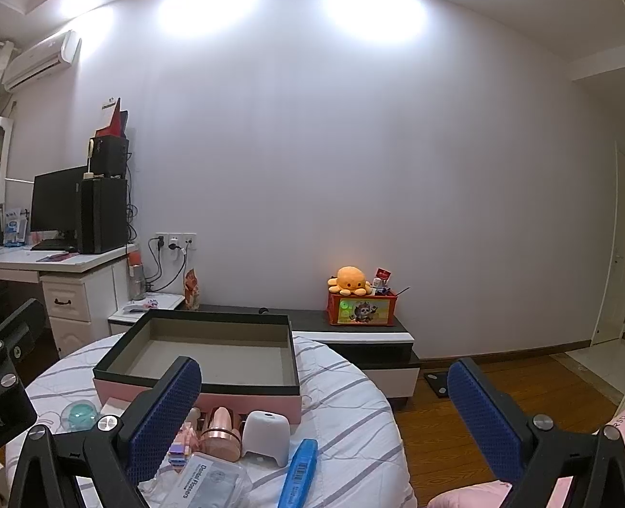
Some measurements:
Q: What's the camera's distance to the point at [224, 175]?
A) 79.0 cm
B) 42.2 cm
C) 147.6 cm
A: C) 147.6 cm
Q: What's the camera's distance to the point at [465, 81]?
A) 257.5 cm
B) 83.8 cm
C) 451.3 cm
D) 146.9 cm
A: D) 146.9 cm
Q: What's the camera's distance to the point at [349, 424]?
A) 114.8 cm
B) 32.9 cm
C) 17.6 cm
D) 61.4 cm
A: B) 32.9 cm
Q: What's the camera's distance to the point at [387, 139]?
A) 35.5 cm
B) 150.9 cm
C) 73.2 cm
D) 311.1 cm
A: B) 150.9 cm
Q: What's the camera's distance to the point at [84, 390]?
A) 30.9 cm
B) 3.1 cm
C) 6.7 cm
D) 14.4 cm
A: A) 30.9 cm
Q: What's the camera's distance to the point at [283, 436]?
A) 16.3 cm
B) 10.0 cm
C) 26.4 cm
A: C) 26.4 cm
